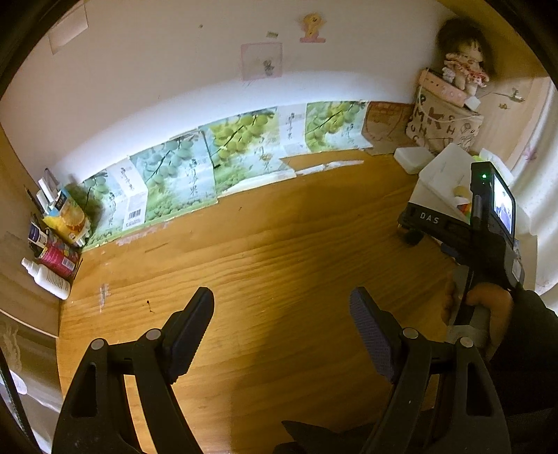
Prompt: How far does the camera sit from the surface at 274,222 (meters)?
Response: 0.339 m

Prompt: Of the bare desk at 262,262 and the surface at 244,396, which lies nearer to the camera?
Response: the surface at 244,396

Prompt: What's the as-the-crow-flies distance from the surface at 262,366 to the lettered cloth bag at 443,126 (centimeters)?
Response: 59.3 cm

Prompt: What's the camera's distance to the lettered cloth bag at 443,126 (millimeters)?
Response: 347 mm

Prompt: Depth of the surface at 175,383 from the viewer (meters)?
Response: 0.205 m

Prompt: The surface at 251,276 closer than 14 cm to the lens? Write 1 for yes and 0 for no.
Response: 0

